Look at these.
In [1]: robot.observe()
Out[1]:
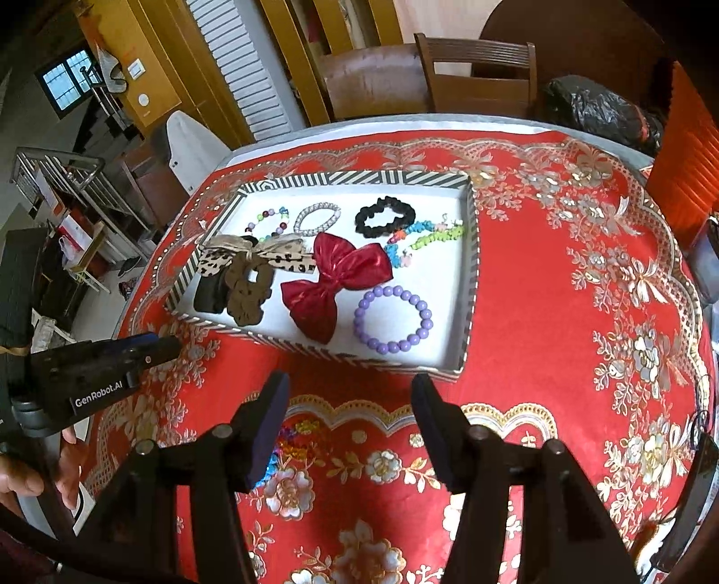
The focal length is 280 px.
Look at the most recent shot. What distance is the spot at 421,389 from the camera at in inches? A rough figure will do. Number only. 4
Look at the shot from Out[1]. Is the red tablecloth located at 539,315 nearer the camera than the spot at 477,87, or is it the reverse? red tablecloth located at 539,315
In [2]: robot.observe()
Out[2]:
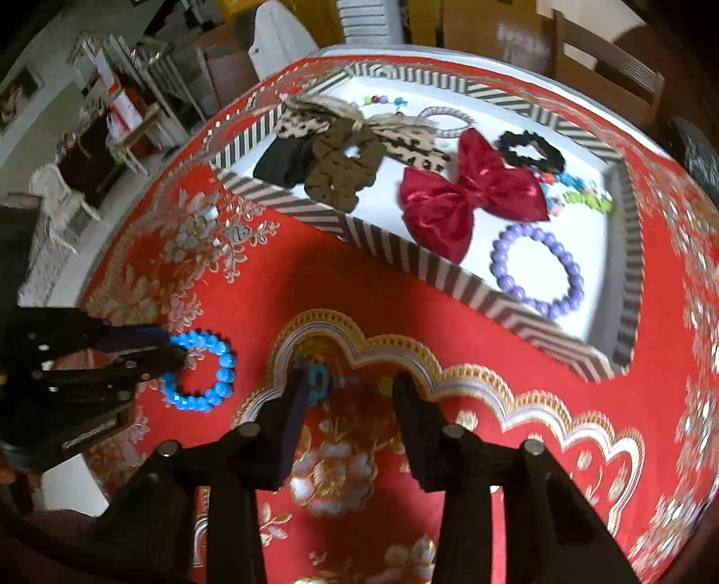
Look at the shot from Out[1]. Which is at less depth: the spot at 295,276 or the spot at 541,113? spot at 295,276
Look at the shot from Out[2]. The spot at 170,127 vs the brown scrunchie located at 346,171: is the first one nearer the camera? No.
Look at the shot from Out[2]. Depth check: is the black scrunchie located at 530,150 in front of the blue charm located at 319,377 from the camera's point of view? No.
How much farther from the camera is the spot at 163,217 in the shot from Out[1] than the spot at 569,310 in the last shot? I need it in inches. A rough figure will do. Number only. 33
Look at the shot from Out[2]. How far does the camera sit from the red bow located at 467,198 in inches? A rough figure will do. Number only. 6
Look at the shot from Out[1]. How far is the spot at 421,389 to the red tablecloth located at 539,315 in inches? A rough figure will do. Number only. 7
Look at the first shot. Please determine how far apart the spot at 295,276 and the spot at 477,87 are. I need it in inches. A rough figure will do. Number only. 33
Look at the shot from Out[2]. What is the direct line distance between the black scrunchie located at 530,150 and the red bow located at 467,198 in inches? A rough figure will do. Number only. 5
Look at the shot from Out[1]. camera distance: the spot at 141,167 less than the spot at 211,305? No.
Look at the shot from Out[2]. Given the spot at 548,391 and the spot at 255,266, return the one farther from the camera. spot at 255,266
